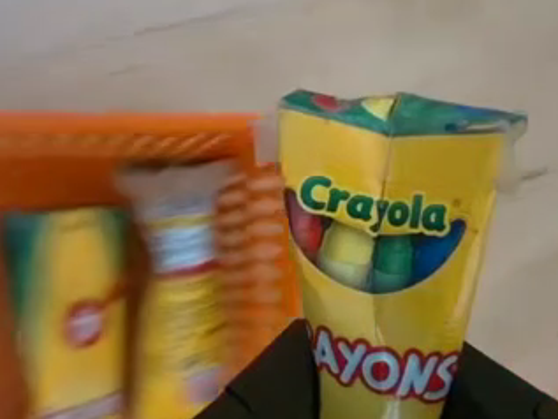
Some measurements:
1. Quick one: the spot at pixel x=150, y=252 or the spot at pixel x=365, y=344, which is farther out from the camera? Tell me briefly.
Farther: the spot at pixel x=150, y=252
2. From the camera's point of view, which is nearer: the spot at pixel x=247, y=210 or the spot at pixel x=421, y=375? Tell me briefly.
The spot at pixel x=421, y=375 is closer.
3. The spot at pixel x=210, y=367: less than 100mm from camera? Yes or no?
No
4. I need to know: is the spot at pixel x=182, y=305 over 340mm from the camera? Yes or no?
No
